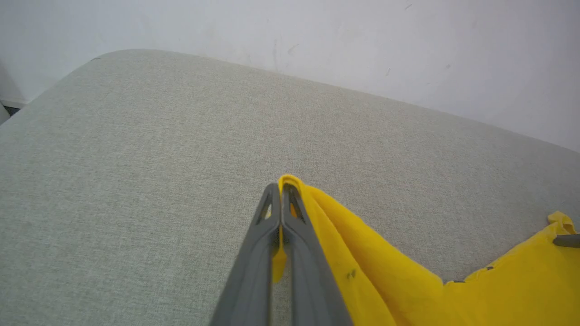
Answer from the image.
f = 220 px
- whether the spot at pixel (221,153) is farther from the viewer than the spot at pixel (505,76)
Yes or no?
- No.
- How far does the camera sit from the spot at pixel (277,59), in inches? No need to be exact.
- The depth is 21 in.
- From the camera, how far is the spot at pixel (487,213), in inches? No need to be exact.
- The depth is 9 in.
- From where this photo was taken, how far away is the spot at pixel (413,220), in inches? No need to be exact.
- About 8 in from the camera.
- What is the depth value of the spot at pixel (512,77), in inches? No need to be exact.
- 20 in or so.
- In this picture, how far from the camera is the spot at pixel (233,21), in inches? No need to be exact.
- Its depth is about 19 in.
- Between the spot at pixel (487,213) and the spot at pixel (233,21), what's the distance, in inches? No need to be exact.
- Around 22 in.
